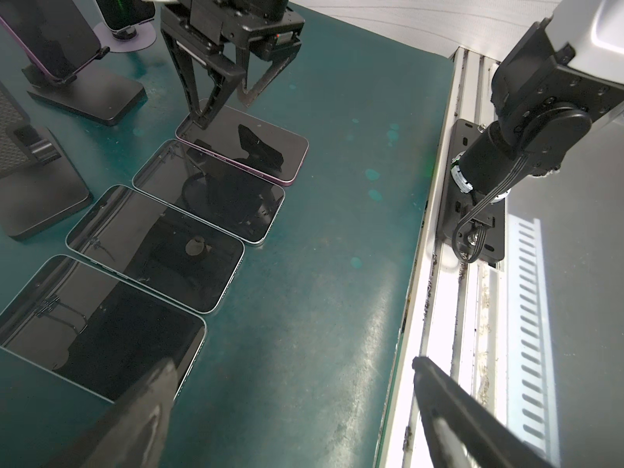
**Question:** From where this photo was taken, how far away is the point at (395,76)? Answer in a sentence.
**Answer:** From the lens, the point at (395,76) is about 419 mm away.

**Question:** What's the depth of the point at (124,105) in this frame? Answer in a sentence.
**Answer:** The point at (124,105) lies at roughly 292 mm from the camera.

**Question:** Depth to the point at (255,297), please. Answer in a sentence.
**Answer:** From the look of it, the point at (255,297) is 233 mm from the camera.

**Question:** Depth of the point at (162,82) from the viewer? Answer in a sentence.
**Answer:** The camera sees the point at (162,82) at a depth of 329 mm.

**Question:** Out of the point at (454,270) and the point at (506,126), which one is the farther away? Answer in a sentence.
**Answer:** Checking the point at (454,270) against the point at (506,126), the farther from the camera turns out to be the point at (454,270).

